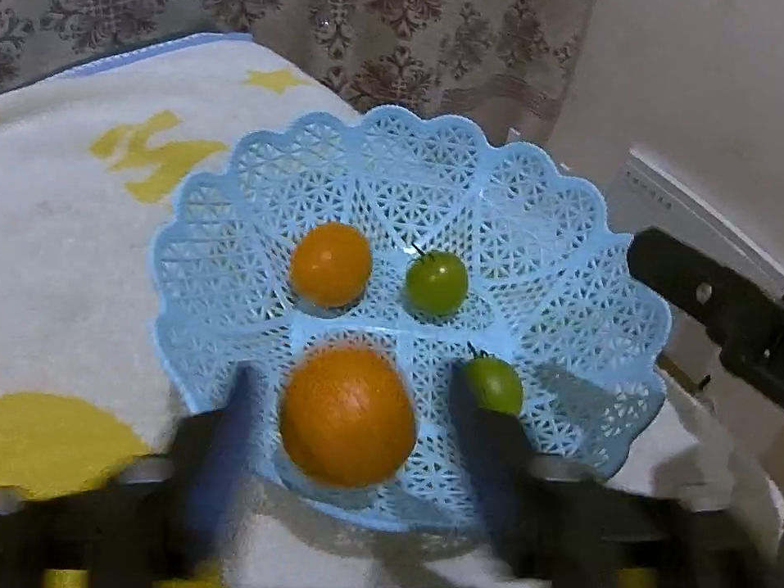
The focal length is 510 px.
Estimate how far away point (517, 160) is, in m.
0.263
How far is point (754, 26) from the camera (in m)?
0.547
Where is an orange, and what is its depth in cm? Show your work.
Pixel: (330, 260)
Edges: (317, 304), (344, 224)
Size in the image = sqrt((344 - 317)^2 + (304 - 224)^2) = 84 px
Actual size ≈ 3.9 cm
Distance = focal length * actual size / size in the image = 510 * 3.9 / 84 = 23.7 cm
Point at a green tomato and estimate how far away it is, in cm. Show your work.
Pixel: (435, 278)
Edges: (436, 251), (436, 315)
Size in the image = 315 - 251 = 64 px
Actual size ≈ 3.0 cm
Distance = focal length * actual size / size in the image = 510 * 3.0 / 64 = 23.9 cm
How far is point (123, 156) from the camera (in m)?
0.295
